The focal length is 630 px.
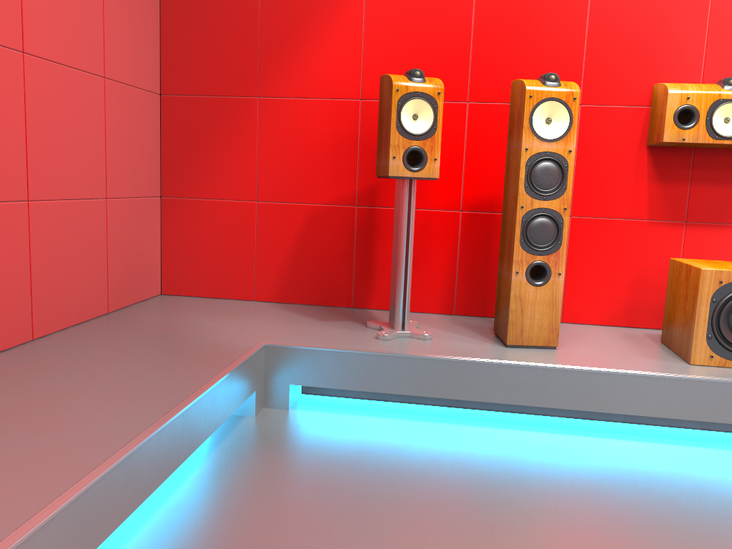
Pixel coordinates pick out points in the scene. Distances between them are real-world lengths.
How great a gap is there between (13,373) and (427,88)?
67.6 inches

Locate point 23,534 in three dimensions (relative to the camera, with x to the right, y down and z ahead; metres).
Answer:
(-0.58, 0.44, 1.07)

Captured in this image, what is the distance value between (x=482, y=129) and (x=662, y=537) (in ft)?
6.18

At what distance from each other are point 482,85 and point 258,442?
6.08 feet

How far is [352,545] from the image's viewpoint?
152cm

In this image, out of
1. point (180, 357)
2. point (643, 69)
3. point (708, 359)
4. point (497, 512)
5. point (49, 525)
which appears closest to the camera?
point (49, 525)

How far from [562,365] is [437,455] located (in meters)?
0.57

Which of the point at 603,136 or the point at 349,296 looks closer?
the point at 603,136

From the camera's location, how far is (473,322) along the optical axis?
9.55 feet

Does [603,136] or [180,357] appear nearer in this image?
[180,357]

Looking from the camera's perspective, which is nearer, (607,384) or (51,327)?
(607,384)

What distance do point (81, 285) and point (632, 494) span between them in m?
2.14

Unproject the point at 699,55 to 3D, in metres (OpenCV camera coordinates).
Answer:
(1.45, -0.95, 2.75)

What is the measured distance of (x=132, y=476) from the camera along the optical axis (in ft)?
4.68

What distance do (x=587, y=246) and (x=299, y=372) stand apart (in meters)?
1.47

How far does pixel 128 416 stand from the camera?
5.29 ft

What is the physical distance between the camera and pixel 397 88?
7.84 ft

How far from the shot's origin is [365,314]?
2.98m

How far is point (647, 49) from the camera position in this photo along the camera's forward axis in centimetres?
277

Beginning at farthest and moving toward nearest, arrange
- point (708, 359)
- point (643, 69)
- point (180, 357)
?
point (643, 69) → point (708, 359) → point (180, 357)

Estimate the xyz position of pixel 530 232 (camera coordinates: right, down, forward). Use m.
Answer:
(0.63, -0.16, 2.41)

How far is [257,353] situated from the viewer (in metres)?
2.30

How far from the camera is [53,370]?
196cm
